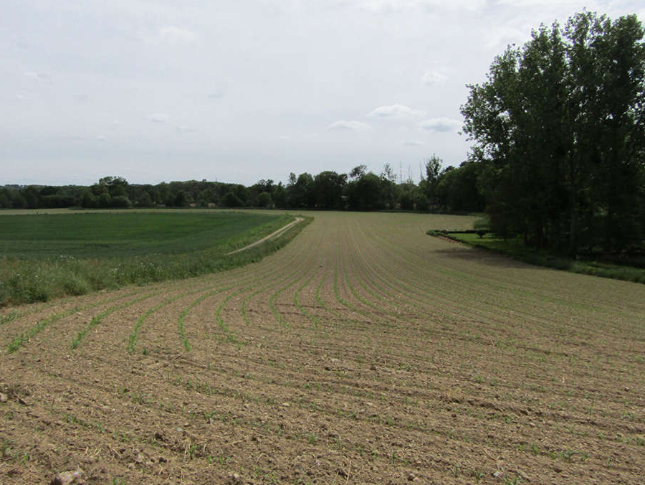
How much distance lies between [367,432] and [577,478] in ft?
6.91

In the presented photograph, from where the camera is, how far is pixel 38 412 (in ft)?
18.5

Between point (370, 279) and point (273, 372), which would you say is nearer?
point (273, 372)

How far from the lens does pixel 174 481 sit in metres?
4.34

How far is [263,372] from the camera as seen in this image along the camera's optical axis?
24.4 feet

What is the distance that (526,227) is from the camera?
126 feet

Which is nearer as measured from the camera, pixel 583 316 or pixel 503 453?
pixel 503 453

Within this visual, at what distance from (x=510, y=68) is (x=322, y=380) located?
40857mm

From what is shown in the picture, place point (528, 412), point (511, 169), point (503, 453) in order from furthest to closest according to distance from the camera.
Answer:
1. point (511, 169)
2. point (528, 412)
3. point (503, 453)

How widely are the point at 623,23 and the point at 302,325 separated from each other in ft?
110

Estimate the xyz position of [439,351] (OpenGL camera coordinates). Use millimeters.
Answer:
(2230, -2077, -9125)

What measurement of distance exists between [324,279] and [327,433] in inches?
588

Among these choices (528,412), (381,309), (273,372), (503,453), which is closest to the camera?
(503,453)

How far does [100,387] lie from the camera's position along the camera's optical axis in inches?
256

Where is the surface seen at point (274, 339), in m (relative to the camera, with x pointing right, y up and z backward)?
(-0.98, -1.98, -9.55)

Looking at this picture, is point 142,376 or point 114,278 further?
point 114,278

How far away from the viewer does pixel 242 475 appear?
447 cm

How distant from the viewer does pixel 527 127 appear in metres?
34.4

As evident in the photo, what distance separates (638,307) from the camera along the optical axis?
15651mm

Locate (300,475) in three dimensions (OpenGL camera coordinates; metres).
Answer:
(-0.21, -2.23, -4.53)

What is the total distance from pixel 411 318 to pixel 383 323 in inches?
41.4

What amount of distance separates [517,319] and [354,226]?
5639 cm

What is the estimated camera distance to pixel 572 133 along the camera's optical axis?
32884 millimetres
